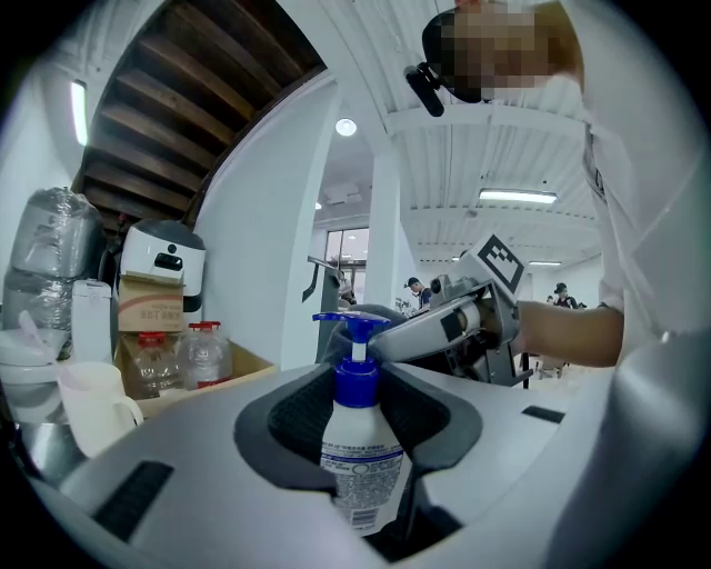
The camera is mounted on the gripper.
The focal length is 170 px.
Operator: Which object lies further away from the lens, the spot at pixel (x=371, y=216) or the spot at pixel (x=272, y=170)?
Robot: The spot at pixel (x=371, y=216).
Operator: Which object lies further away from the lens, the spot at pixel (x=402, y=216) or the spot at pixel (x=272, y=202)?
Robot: The spot at pixel (x=402, y=216).
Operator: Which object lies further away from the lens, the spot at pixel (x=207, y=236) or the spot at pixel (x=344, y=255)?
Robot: The spot at pixel (x=344, y=255).
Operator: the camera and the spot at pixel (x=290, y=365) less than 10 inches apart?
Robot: No.
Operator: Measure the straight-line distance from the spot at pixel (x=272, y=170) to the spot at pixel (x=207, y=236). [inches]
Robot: Approximately 34.8 inches.
